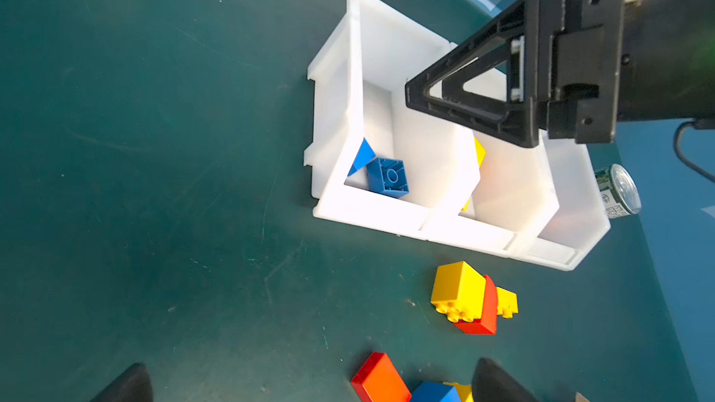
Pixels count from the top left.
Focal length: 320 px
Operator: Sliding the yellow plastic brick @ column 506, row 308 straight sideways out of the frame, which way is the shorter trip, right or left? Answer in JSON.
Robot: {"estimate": "right"}
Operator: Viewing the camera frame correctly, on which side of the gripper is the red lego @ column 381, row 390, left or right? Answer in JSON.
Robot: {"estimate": "right"}
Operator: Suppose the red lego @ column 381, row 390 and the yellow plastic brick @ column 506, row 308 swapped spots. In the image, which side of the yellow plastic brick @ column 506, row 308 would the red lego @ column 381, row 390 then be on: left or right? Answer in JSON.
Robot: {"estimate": "right"}
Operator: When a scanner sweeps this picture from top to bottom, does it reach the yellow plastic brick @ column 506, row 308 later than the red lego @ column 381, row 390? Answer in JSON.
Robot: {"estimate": "no"}
